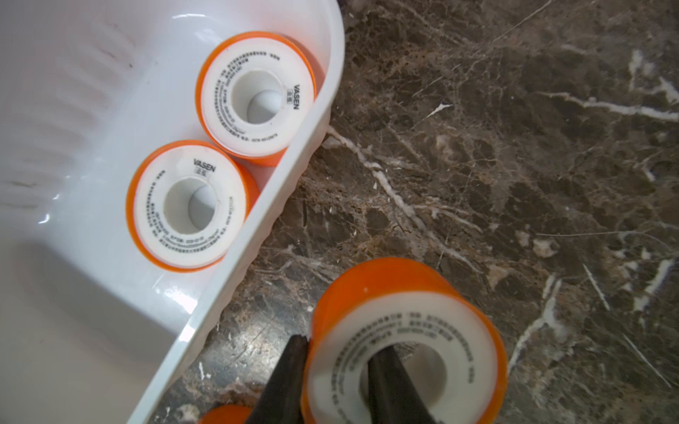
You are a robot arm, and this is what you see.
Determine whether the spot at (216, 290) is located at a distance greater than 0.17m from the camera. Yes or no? No
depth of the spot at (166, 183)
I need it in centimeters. About 14.1cm
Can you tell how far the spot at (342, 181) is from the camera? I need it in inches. About 6.5in
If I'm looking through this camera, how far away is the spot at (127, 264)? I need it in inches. About 6.4in
